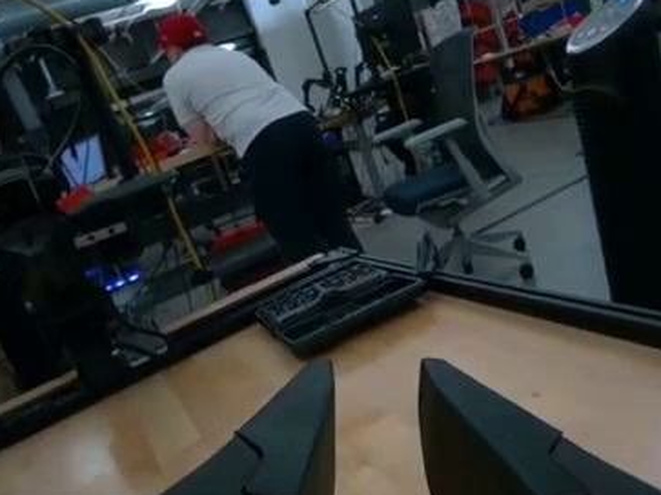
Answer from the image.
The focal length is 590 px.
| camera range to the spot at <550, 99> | 592.6 centimetres |
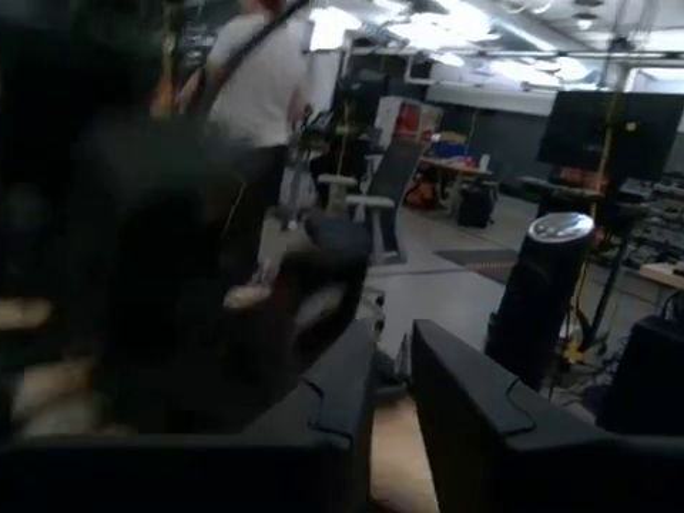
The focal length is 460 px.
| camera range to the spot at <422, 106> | 590.0 centimetres |
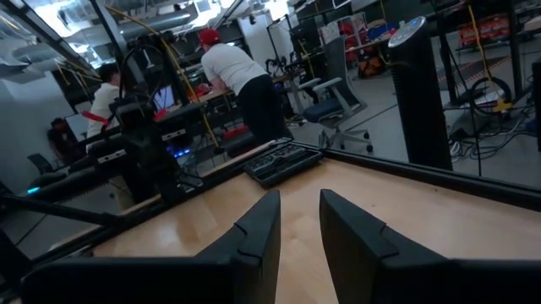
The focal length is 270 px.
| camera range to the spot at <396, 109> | 359.5 centimetres |
